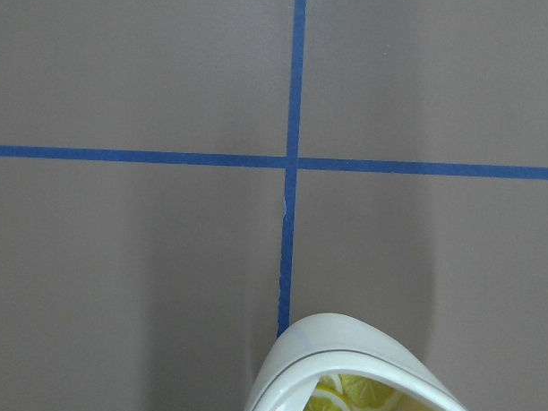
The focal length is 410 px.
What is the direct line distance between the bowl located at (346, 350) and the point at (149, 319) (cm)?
19.8 centimetres.
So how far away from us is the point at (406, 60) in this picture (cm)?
35.1 centimetres.
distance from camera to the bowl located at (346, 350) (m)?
0.226 metres.
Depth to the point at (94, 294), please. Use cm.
36.1 centimetres.
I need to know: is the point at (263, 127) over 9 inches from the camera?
Yes.
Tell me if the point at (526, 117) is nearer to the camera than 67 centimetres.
Yes.
